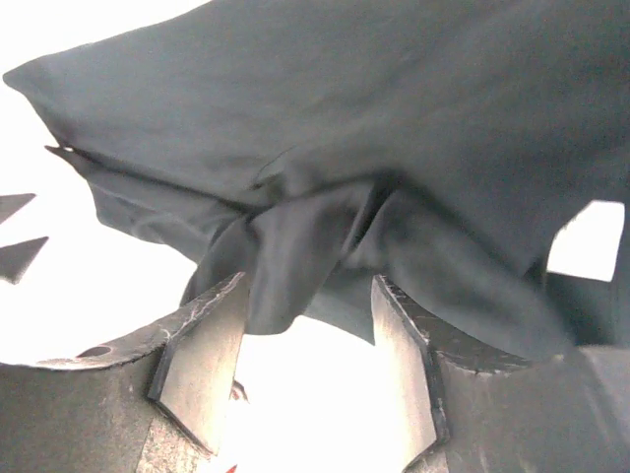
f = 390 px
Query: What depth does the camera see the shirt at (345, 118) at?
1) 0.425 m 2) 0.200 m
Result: 2)
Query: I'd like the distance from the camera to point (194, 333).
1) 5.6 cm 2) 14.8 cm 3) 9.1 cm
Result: 3)
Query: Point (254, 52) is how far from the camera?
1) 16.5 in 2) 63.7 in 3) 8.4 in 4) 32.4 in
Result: 3)
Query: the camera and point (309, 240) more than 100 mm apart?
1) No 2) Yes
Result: 2)
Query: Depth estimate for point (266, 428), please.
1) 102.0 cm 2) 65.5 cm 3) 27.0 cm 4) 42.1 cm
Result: 2)
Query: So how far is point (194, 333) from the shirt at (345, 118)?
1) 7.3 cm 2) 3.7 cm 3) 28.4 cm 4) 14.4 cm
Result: 4)
